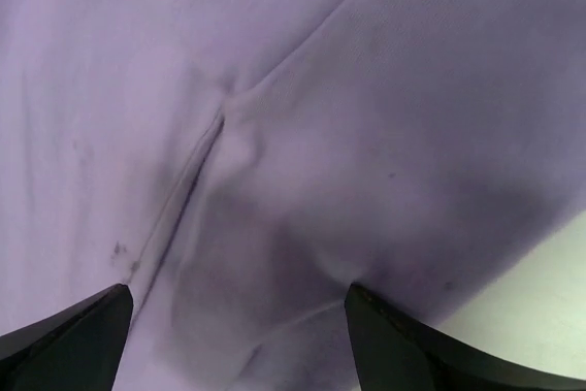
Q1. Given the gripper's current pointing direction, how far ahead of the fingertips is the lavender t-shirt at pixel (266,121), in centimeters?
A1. ~3.1 centimeters

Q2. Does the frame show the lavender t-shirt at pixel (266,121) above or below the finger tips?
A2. above

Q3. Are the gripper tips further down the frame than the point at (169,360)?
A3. no

